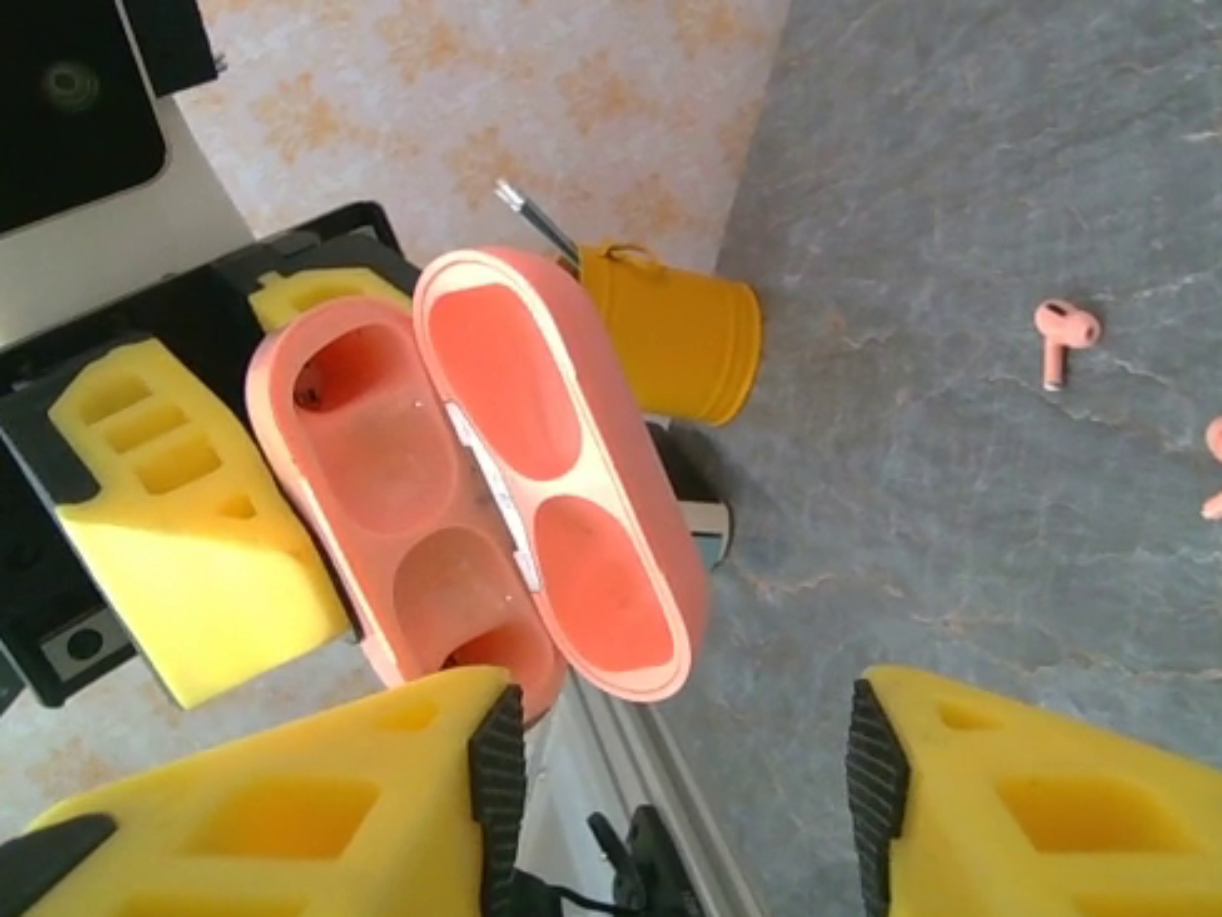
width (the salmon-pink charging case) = 0.042m
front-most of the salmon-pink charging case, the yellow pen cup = The salmon-pink charging case
